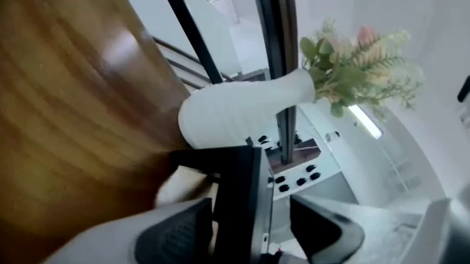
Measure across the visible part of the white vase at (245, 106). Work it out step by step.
True span ≈ 8.2 cm
Opposite edges: (241, 82), (251, 135)
Apparent span = √((251 - 241)² + (135 - 82)²) = 54 px
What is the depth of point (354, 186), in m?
2.591
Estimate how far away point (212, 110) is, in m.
0.172
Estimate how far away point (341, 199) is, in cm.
259.5
